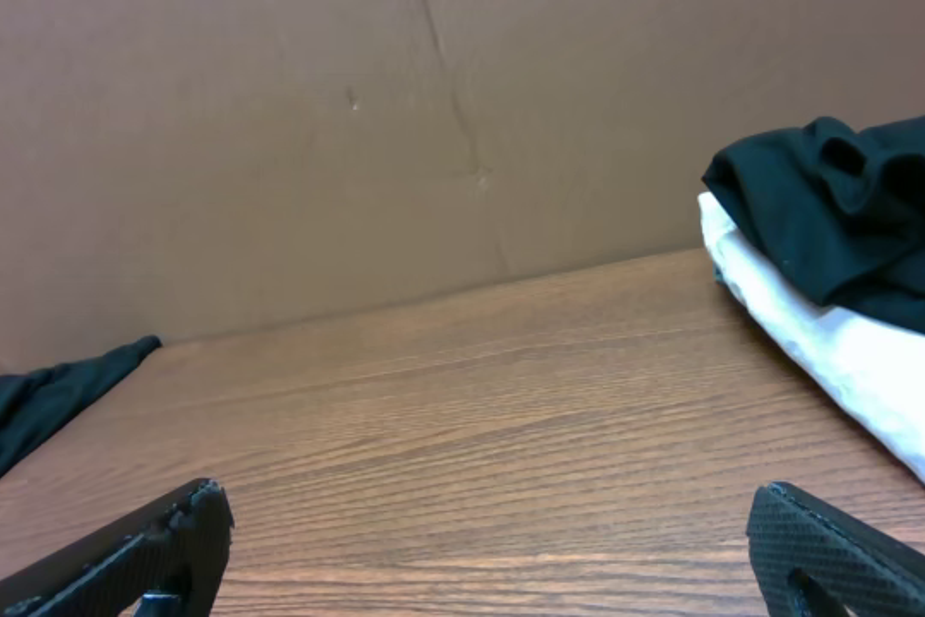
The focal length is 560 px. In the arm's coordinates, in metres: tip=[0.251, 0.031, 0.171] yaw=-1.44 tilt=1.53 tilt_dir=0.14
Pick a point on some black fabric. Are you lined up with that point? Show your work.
Black fabric: at (907, 247)
Spot straight below the gripper: below the image
Error right in the image ≈ 0.212 m
Error up in the image ≈ 0.219 m
Image right, in the arm's axes = (cos(yaw), sin(yaw)) = (cos(-1.44), sin(-1.44)) = (0.130, -0.991)
Image up, in the arm's axes = (-sin(yaw), cos(yaw)) = (0.991, 0.130)
Move = error right · image right + error up · image up = 0.212 · (0.130, -0.991) + 0.219 · (0.991, 0.130) = (0.245, -0.182) m
New position = tip + move = (0.251, 0.031) + (0.245, -0.182) = (0.496, -0.151) m
Length of the move = √(0.245² + (-0.182)²) = 0.305 m
Lined up (within 0.02 m)? 0.305 ≥ 0.02, so no
